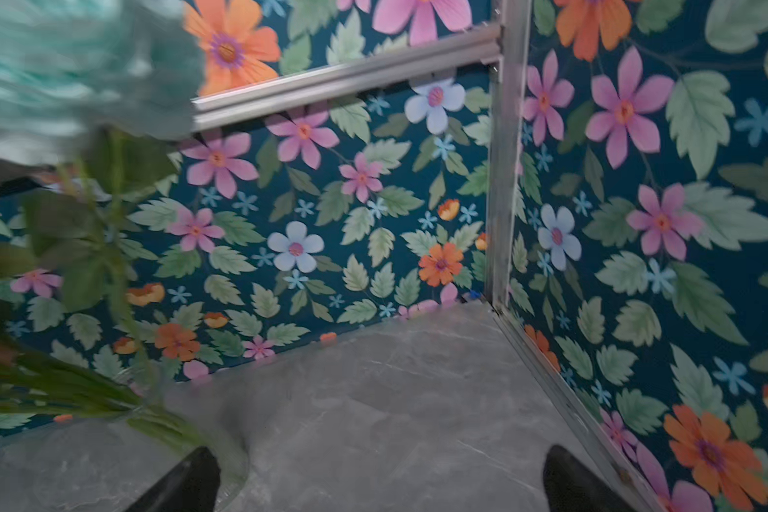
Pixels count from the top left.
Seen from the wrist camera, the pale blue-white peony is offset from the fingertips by 10.1 centimetres left.
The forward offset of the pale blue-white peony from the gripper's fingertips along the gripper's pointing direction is 4.4 centimetres.
